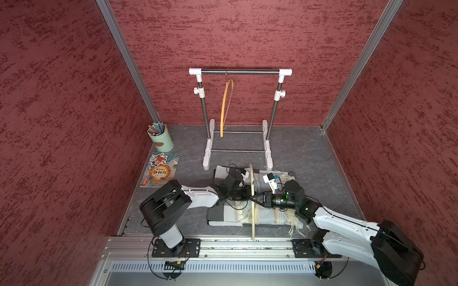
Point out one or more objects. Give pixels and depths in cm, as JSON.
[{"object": "colourful illustrated book", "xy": [159, 165], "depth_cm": 101.7}, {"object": "green cup with pencils", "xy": [158, 131], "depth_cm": 103.9}]
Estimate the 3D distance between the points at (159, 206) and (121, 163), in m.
0.572
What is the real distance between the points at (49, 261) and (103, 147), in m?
0.399
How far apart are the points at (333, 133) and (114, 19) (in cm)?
136.4
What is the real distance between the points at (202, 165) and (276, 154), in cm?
45.5
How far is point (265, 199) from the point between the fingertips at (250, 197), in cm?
7.7
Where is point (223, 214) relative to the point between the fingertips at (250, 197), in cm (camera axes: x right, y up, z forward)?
-12.8, -10.3, 6.9
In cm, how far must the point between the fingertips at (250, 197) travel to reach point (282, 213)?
18.9
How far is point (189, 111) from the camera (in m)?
1.177
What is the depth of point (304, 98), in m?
1.094
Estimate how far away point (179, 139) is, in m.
1.154
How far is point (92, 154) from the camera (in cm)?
68.2
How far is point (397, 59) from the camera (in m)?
0.720
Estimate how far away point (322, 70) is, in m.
0.949
